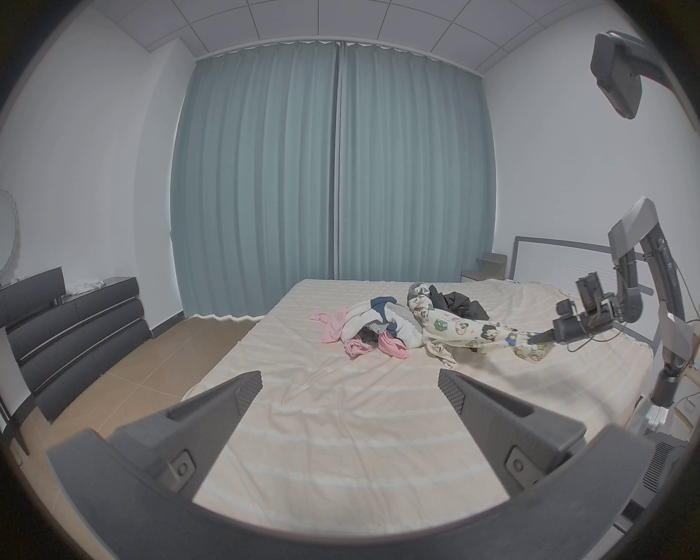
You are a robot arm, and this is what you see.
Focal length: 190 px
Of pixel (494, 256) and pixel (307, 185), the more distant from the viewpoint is pixel (494, 256).
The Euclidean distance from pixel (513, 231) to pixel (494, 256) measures 0.3m.
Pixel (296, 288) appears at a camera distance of 1.3m.
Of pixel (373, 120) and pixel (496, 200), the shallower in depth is pixel (373, 120).
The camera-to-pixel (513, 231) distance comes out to 1.5m.
